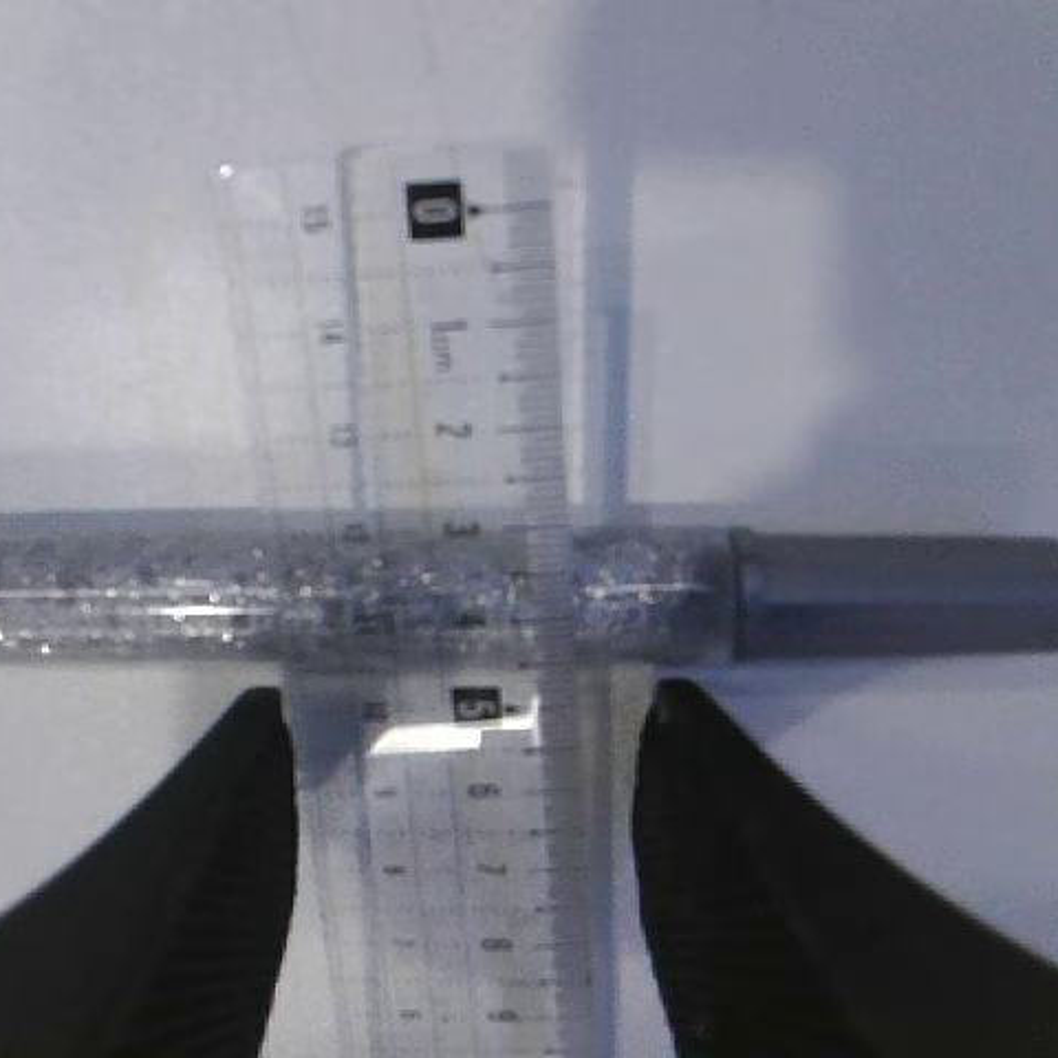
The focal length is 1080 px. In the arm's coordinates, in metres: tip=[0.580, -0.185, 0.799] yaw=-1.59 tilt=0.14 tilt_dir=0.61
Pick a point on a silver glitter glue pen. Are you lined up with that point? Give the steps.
Silver glitter glue pen: pixel (270, 596)
Going straight down, the gripper lands at: (462, 713)
Gap right in the image ~ -0.021 m
Gap up in the image ~ 0.014 m
Image right, in the arm's axes = (cos(yaw), sin(yaw)) = (cos(-1.59), sin(-1.59)) = (-0.019, -1.000)
Image up, in the arm's axes = (-sin(yaw), cos(yaw)) = (1.000, -0.019)
Move = gap right * image right + gap up * image up = -0.021 * (-0.019, -1.000) + 0.014 * (1.000, -0.019) = (0.014, 0.021) m
New position = tip + move = (0.580, -0.185) + (0.014, 0.021) = (0.594, -0.164) m
Length of the move = sqrt(0.014**2 + 0.021**2) = 0.025 m
Lined up (within 0.02 m)? 0.025 >= 0.02, so no
